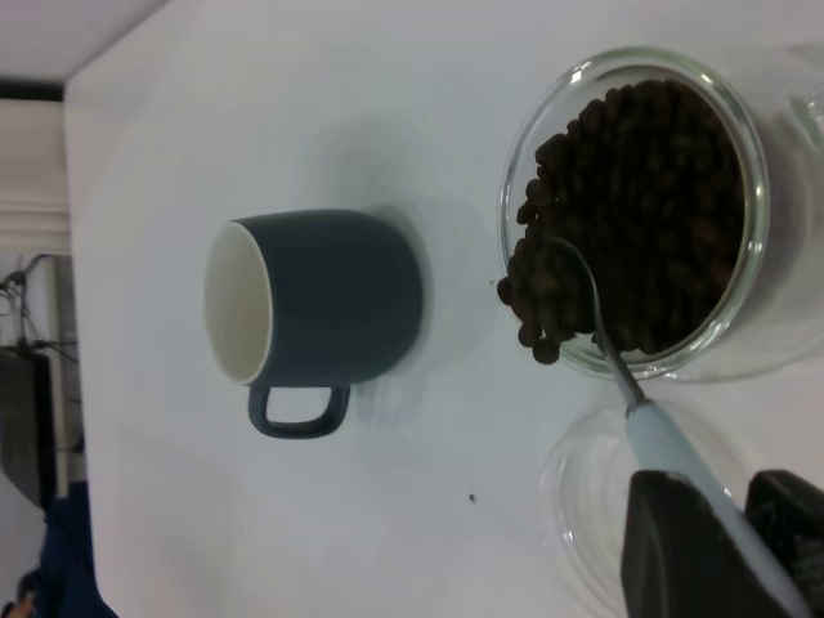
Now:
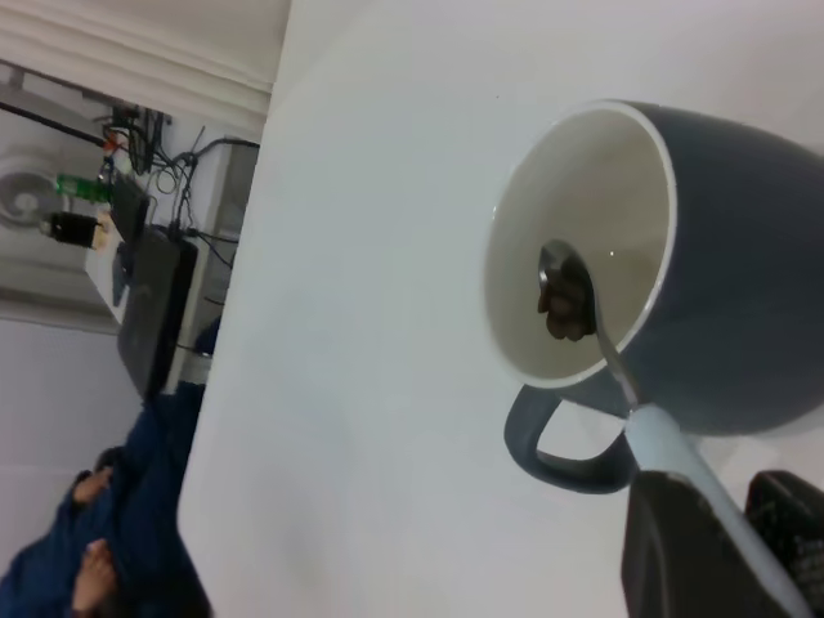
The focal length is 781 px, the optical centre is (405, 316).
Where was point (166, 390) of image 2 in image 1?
[59, 494]
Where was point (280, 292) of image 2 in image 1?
[122, 374]
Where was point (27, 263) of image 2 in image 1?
out of view
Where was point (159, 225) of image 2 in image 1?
[7, 346]
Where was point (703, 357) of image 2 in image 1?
[314, 342]
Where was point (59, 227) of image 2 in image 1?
out of view
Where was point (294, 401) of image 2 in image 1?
[157, 455]
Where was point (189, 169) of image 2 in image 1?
[21, 287]
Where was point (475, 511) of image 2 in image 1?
[287, 481]
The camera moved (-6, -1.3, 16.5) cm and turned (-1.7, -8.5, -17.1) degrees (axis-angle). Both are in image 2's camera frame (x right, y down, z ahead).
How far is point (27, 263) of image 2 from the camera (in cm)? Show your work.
Match in image 1: out of view, so can't triangulate
Depth: about 282.8 cm
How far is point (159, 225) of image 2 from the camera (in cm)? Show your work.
Match in image 1: (7, 346)
Lens distortion: small
Corrected for the turn = (7, 346) rotated by (1.7, 8.5, 17.1) degrees = (153, 227)
Shift in x = 153 - 159 = -6 px, too small to triangulate
Depth: about 146.0 cm
